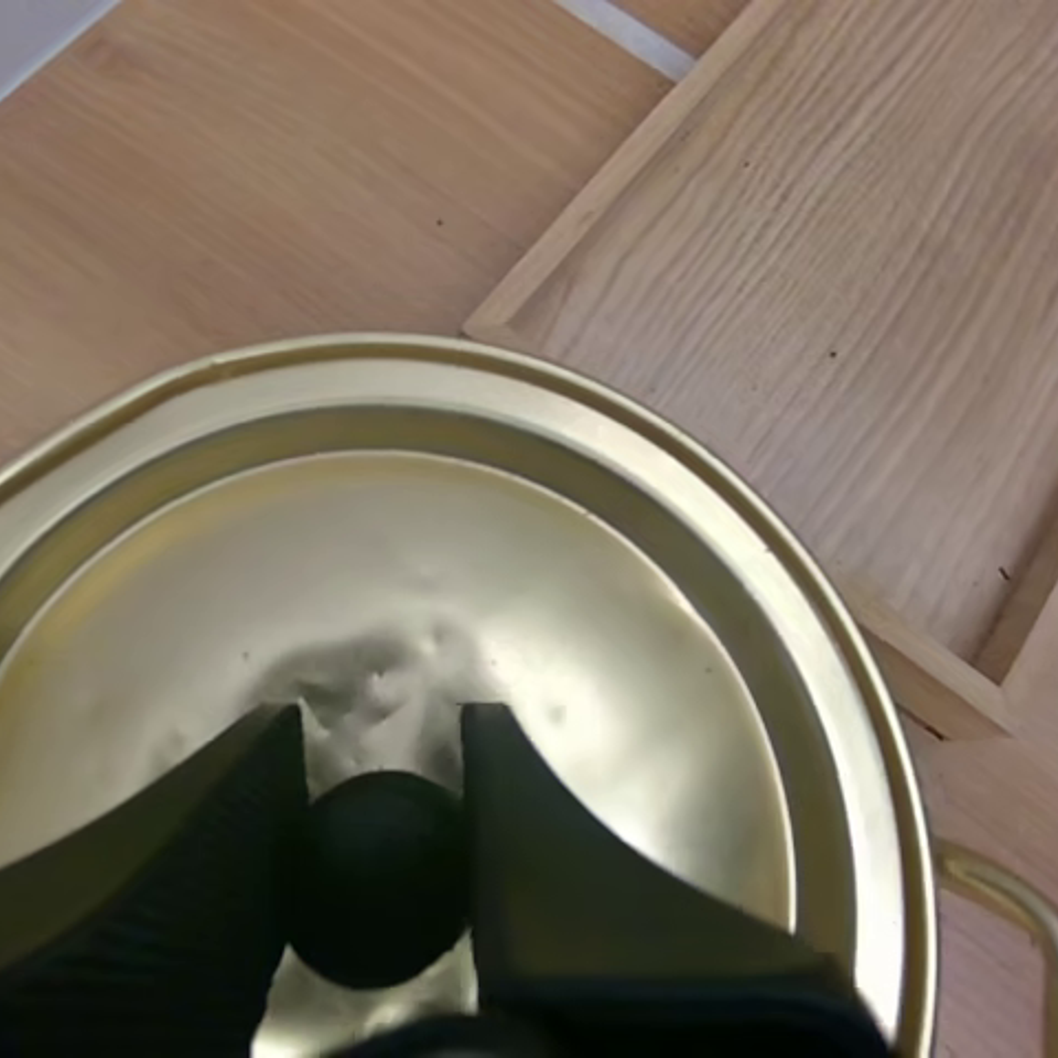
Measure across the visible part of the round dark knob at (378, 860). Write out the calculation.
True span ~ 2.6 cm
Endpoints: (378, 772), (378, 986)
Span in the image = 986 - 772 = 214 px
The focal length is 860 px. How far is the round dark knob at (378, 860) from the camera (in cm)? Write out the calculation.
Distance = focal length * true span / span in the image = 860 * 2.6 / 214 = 10.4 cm
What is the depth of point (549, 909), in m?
0.063
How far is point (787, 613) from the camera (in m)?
0.141
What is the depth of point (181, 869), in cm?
7.9
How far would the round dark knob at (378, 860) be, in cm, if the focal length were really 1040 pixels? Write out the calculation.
Distance = focal length * true span / span in the image = 1040 * 2.6 / 214 = 12.6 cm
